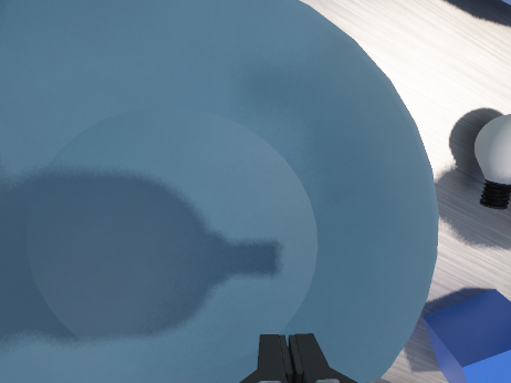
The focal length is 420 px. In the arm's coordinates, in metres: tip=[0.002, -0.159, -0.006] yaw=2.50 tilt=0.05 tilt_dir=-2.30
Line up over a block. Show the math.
Block: pixel (494, 357)
Going straight down, the gripper lands at: (265, 264)
Gap right in the image: about 0.102 m
Gap up in the image: about -0.031 m
Image right, in the arm's axes = (cos(yaw), sin(yaw)) = (cos(2.50), sin(2.50)) = (-0.801, 0.598)
Image up, in the arm's axes = (-sin(yaw), cos(yaw)) = (-0.598, -0.801)
Move = gap right * image right + gap up * image up = 0.102 * (-0.801, 0.598) + (-0.031) * (-0.598, -0.801) = (-0.063, 0.086) m
Goal = tip + move = (0.002, -0.159) + (-0.063, 0.086) = (-0.061, -0.073) m
Length of the move = sqrt((-0.063)^2 + 0.086^2) = 0.107 m
Lined up already (within 0.02 m)? 0.107 >= 0.02, so no
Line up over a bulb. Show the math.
Bulb: pixel (508, 155)
Going straight down, the gripper lands at: (265, 264)
Gap right in the image: about 0.098 m
Gap up in the image: about 0.058 m
Image right, in the arm's axes = (cos(yaw), sin(yaw)) = (cos(2.50), sin(2.50)) = (-0.801, 0.598)
Image up, in the arm's axes = (-sin(yaw), cos(yaw)) = (-0.598, -0.801)
Move = gap right * image right + gap up * image up = 0.098 * (-0.801, 0.598) + 0.058 * (-0.598, -0.801) = (-0.113, 0.012) m
Goal = tip + move = (0.002, -0.159) + (-0.113, 0.012) = (-0.111, -0.147) m
Length of the move = sqrt((-0.113)^2 + 0.012^2) = 0.114 m
Lined up already (within 0.02 m)? 0.114 >= 0.02, so no
